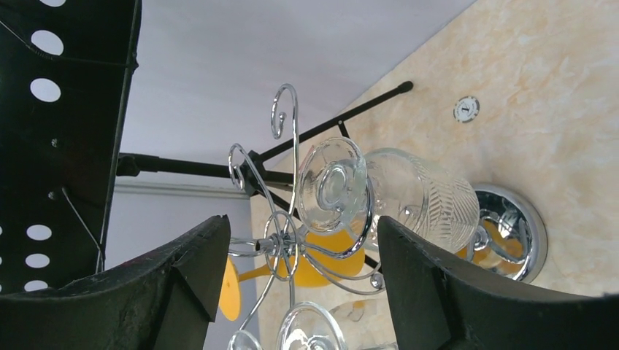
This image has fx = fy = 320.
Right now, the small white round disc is 424 mm from the gripper tips.
